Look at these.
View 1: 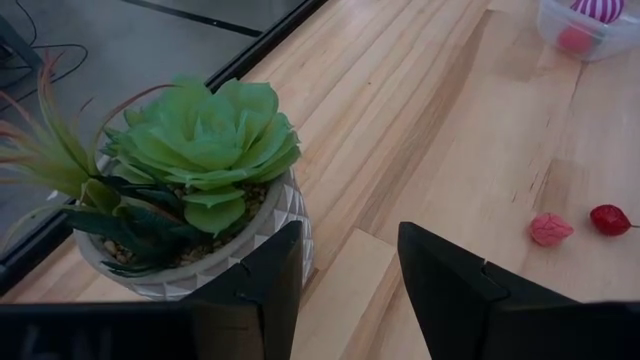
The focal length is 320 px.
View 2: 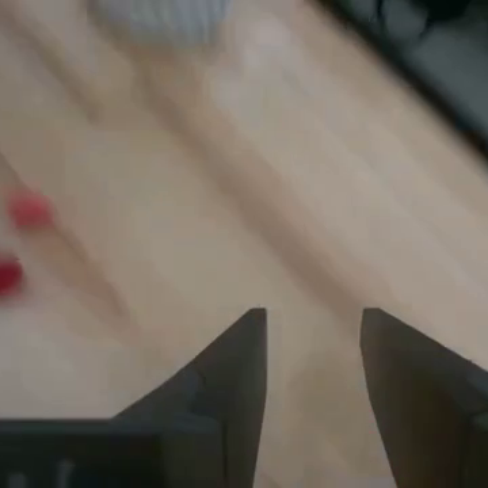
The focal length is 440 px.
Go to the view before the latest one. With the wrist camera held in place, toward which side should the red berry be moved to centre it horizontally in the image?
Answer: left
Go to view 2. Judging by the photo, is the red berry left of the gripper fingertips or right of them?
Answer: left
